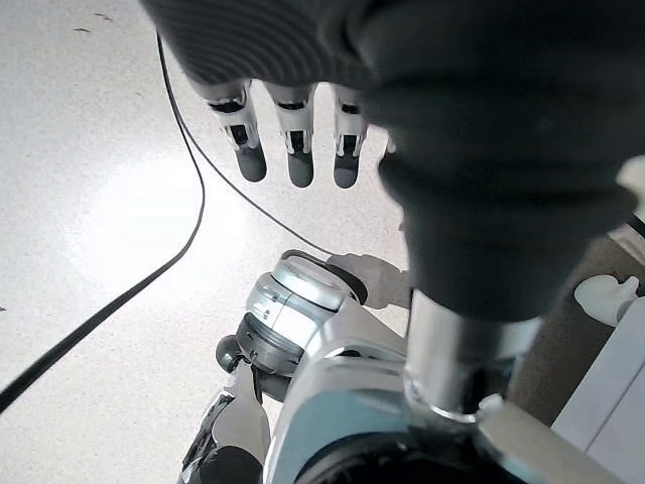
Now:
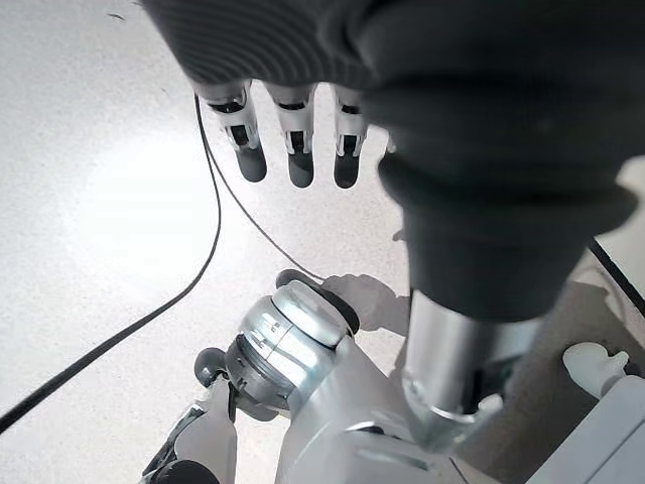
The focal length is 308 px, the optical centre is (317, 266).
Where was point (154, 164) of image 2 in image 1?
[142, 167]
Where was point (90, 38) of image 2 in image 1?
[61, 55]
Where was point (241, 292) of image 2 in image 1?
[246, 279]
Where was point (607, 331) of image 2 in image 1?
[614, 262]
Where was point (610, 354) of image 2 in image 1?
[620, 282]
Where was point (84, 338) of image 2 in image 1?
[102, 347]
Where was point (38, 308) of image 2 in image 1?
[53, 324]
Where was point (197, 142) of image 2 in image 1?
[179, 139]
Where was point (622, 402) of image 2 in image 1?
[639, 324]
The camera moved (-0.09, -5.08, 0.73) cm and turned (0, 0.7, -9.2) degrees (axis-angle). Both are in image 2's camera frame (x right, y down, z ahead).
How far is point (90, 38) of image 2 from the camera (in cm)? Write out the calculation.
Match in image 1: (61, 55)
Lens distortion: small
With the camera's turn undone = (61, 55) rotated by (0, -0.7, 9.2) degrees = (92, 14)
Shift in y = 14 - 38 = -24 px
Pixels from centre = 14 - 266 = -252 px
Depth = (focal length × move down - pixels from centre × move ahead) / shift = (308 × (-5.08) - (-252) × 0.73) / (-24) = (-1564.64 - (-183.96)) / (-24) = -1380.68 / (-24) = 57.5 cm
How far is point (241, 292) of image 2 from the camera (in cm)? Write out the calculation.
Match in image 1: (246, 279)
Lens distortion: small
With the camera's turn undone = (246, 279) rotated by (0, -0.7, 9.2) degrees = (241, 267)
Shift in y = 267 - 292 = -25 px
Pixels from centre = 267 - 266 = 1 px
Depth = (focal length × move down - pixels from centre × move ahead) / shift = (308 × (-5.08) - 1 × 0.73) / (-25) = (-1564.64 - 0.73) / (-25) = -1565.37 / (-25) = 62.6 cm
